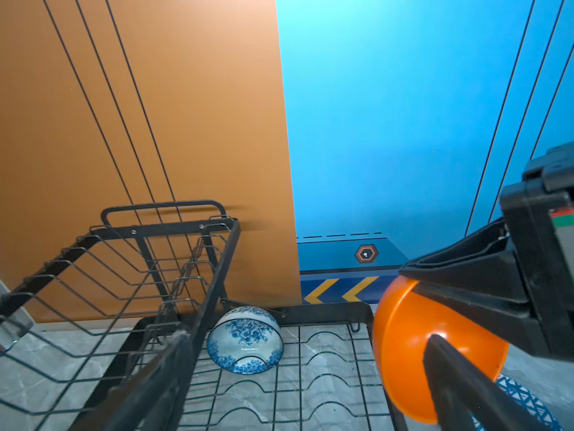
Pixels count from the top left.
Question: For the next grasp on the raised basket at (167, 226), shift left or shift right?
Answer: left

Question: Please estimate the fingertips' distance from the blue-white floral bowl at (245, 339). [centimetres] Just the number.
Answer: 37.8

Question: How much more forward travel do the fingers need to be level with the plain orange bowl at (398, 336), in centimetres? Just the number.
Answer: 6.8

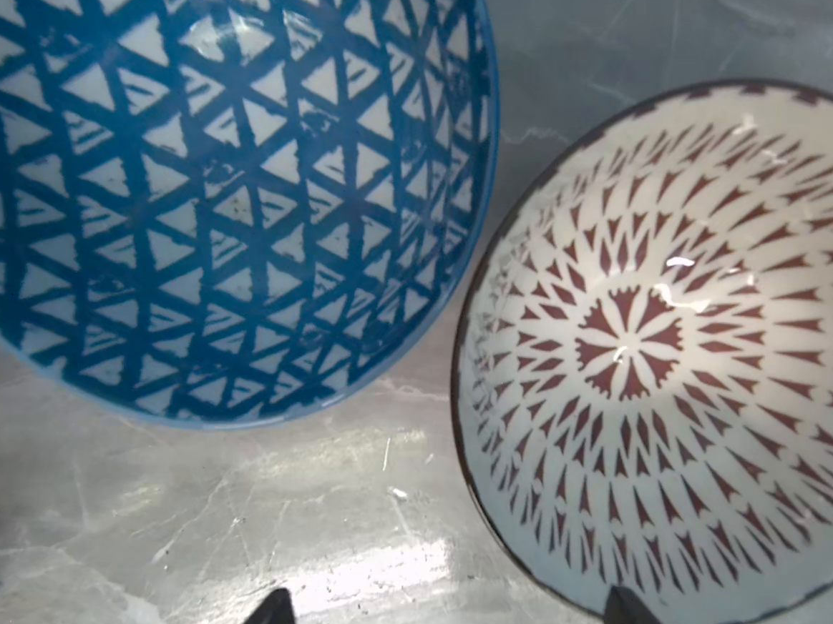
Question: For the next grasp on the white lattice bowl at (715, 354), shift left or shift right?
Answer: right

Question: Please estimate the fingertips' distance from the blue-white triangle bowl at (181, 168). [centimetres] Just the number.
Answer: 12.6

Question: How much more forward travel do the fingers need to be level with the white lattice bowl at (715, 354), in centimetres? Just the number.
Answer: 6.7

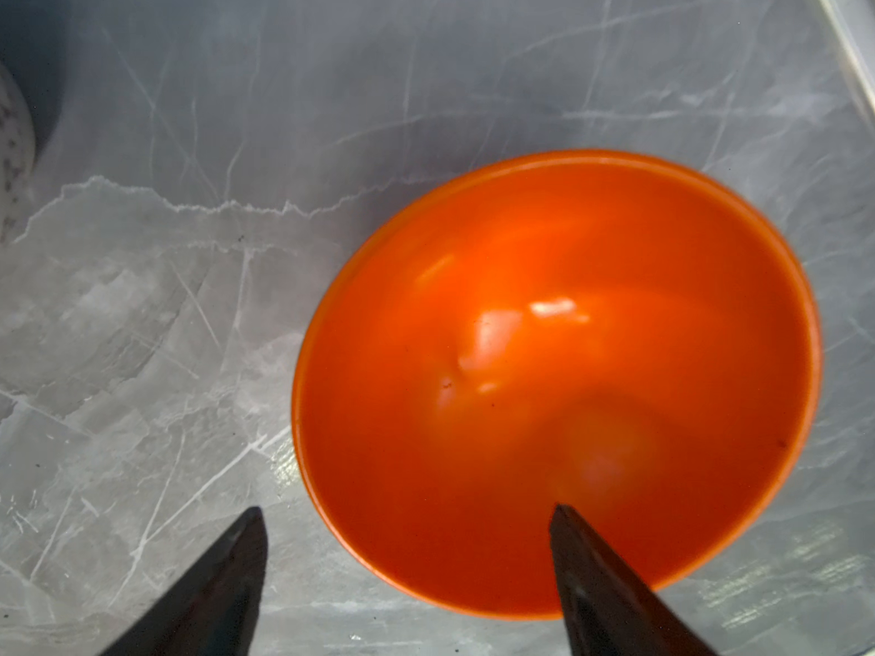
Question: For the next grasp on the plain orange bowl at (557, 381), shift left or shift right?
Answer: right

Question: How much more forward travel do the fingers need to be level with the plain orange bowl, in centimetres? Just the number.
Answer: 3.8

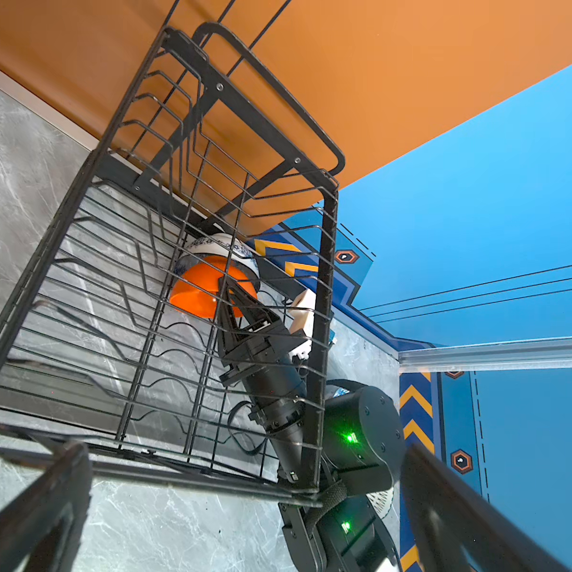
Question: For the next grasp on the floral bowl at (224, 246), shift left or shift right?
Answer: left

Question: How much more forward travel do the fingers need to be level with the floral bowl at (224, 246), in centimetres? Just the number.
Answer: 31.6

